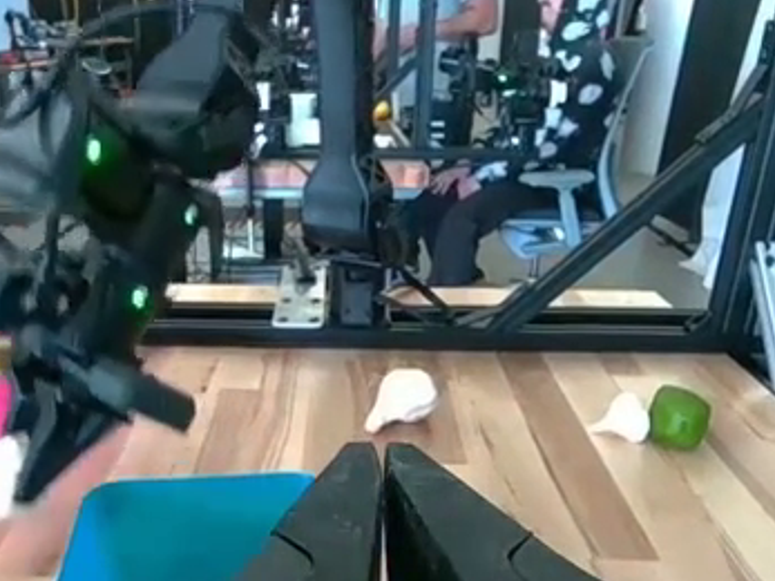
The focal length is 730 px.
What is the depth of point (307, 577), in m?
0.065
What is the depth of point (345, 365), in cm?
67.4
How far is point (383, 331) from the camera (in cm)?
70.7
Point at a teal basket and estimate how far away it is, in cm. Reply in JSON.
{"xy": [168, 537], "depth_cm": 39.5}
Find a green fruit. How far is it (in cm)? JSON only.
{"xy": [680, 412], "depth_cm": 52.7}
